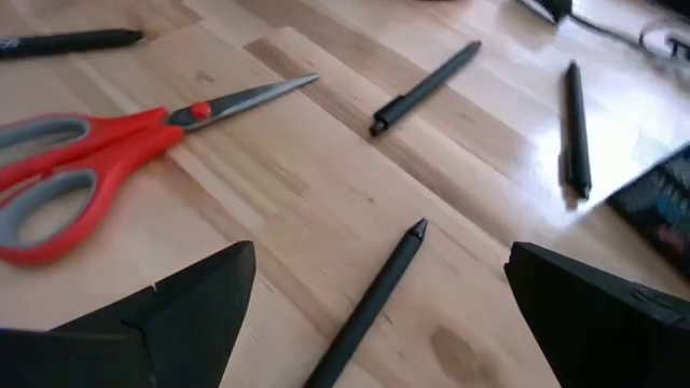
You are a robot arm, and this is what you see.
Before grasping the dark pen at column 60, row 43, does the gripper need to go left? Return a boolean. True
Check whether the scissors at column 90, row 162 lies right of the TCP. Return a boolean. False
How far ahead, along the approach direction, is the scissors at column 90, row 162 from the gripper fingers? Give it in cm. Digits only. 6.4
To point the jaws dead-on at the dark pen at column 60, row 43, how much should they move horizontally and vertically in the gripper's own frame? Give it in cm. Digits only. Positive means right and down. [-18.6, -6.8]
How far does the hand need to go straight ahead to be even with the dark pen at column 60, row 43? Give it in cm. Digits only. 13.3
